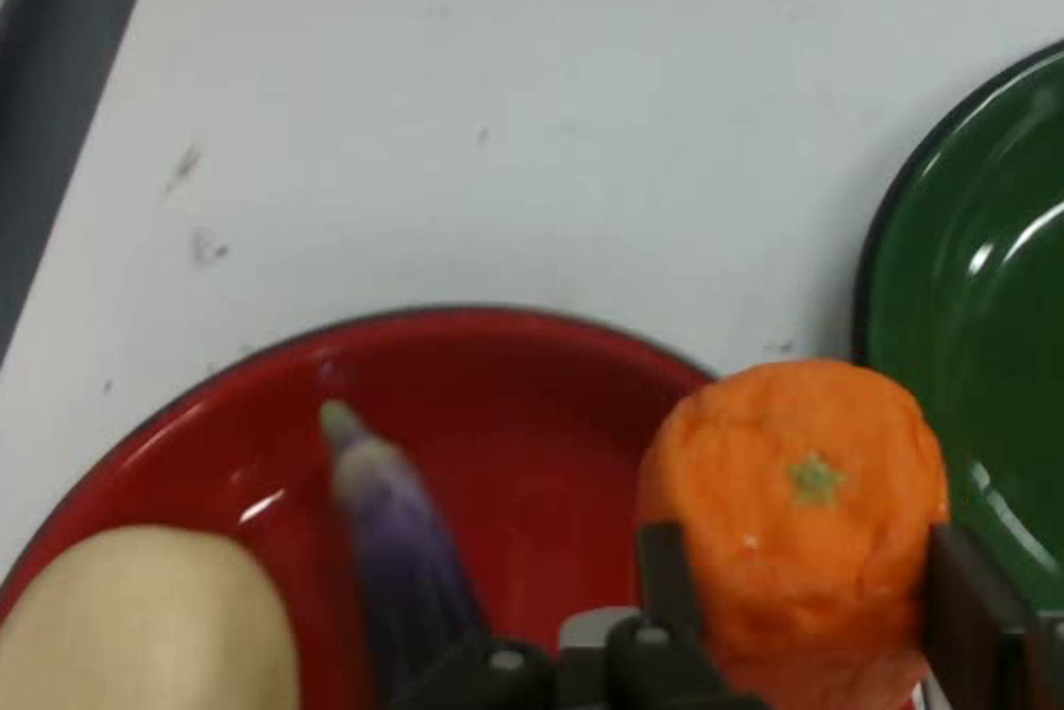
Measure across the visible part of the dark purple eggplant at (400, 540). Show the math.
Actual size ≈ 2.5 cm
Edge pixels: (353, 551), (450, 530)
Size in the image = √((450 − 353)² + (551 − 530)²) = 99 px
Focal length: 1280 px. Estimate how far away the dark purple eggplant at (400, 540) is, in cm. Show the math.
Depth = focal length × actual size ÷ size in the image = 1280 × 2.5 ÷ 99 = 32.3 cm
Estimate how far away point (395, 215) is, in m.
0.418
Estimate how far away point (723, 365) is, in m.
0.377
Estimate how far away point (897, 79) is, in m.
0.413
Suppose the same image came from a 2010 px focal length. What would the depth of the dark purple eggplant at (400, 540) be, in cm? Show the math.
Depth = focal length × actual size ÷ size in the image = 2010 × 2.5 ÷ 99 = 50.8 cm
